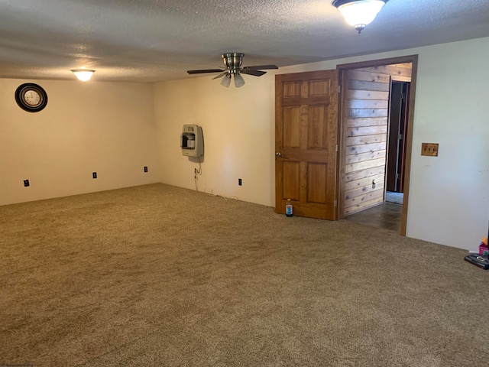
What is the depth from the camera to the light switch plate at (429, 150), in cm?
379.7
